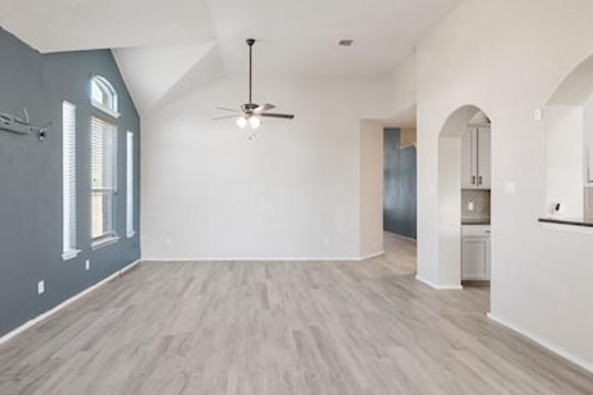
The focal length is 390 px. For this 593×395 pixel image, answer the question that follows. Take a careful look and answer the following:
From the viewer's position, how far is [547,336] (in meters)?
3.47

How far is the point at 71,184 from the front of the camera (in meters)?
4.42

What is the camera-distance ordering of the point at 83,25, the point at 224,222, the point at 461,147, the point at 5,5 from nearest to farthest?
the point at 5,5 → the point at 83,25 → the point at 461,147 → the point at 224,222

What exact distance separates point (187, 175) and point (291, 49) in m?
3.02

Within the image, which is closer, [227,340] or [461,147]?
[227,340]

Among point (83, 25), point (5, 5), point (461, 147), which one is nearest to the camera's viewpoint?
point (5, 5)

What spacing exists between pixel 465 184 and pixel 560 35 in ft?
9.41

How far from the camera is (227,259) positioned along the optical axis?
7.25 m

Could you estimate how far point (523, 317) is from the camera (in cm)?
376

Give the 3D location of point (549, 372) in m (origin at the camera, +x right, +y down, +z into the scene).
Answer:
(1.76, 1.24, 3.02)

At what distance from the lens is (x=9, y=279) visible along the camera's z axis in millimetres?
3286

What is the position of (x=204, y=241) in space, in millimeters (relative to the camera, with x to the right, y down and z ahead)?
(-1764, 808, 7233)

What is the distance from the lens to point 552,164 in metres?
3.53

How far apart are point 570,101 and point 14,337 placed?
5.16m

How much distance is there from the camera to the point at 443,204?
5.32 m

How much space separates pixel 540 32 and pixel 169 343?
405cm

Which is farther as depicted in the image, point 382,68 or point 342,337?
point 382,68

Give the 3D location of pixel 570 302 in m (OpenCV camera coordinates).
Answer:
(2.07, 0.79, 3.25)

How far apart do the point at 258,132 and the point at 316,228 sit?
6.97ft

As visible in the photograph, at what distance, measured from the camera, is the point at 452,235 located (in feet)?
17.6

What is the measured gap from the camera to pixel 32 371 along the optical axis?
270 cm

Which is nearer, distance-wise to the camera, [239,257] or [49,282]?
[49,282]

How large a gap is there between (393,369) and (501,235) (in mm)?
1865
